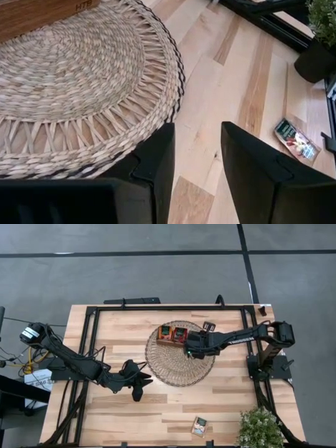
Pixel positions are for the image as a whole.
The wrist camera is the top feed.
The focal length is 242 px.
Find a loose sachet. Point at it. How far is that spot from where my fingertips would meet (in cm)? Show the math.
Where the fingertips would meet: at (200, 134), depth ≈ 11.0 cm
Loose sachet: at (295, 138), depth ≈ 37.4 cm
Ahead = object depth - fingertip depth = 37.4 - 11.0 = 26.4 cm
Right of the fingertips ≈ 17.4 cm
Down from the fingertips ≈ 5.3 cm
Straight-line distance = √(ahead² + right² + down²) = √(26.4² + 17.4² + 5.3²) = 32.1 cm
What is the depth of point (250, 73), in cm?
44.6
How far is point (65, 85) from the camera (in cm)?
27.4
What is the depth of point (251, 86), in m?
0.422
